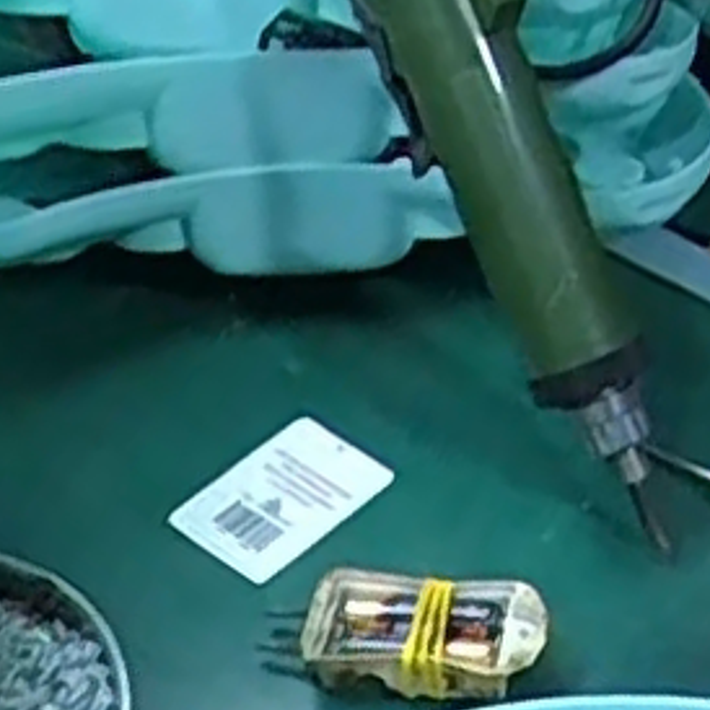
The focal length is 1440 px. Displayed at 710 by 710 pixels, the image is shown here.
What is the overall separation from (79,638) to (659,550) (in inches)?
7.70

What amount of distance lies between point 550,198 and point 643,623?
0.141 meters

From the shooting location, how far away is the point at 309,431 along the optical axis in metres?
0.534

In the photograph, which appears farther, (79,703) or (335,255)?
(335,255)

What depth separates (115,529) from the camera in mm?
520

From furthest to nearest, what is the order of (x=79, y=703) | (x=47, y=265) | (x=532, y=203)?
(x=47, y=265) → (x=532, y=203) → (x=79, y=703)

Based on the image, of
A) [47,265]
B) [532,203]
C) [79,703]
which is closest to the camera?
[79,703]

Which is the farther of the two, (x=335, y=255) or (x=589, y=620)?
(x=335, y=255)

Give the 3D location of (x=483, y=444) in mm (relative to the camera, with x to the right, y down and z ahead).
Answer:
(48, 33, 534)

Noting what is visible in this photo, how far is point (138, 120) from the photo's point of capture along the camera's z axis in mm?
531

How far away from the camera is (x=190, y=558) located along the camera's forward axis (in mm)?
507

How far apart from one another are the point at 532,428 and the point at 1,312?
20.5 cm

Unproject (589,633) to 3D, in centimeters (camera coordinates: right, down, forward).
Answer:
(7.6, 9.0, 46.2)

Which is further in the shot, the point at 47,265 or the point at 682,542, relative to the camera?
the point at 47,265

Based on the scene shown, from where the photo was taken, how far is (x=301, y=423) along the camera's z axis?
0.536 meters

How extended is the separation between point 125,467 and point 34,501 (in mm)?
34

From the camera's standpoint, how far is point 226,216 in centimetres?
55.8

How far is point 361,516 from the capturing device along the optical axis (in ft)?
1.677

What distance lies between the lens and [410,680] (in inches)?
17.52

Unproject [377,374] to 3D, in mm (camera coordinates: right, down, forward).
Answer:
(8, 7, 548)

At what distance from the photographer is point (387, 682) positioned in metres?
0.450

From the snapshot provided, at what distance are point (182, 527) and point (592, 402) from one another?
151 mm

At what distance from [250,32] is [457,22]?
10.6 cm
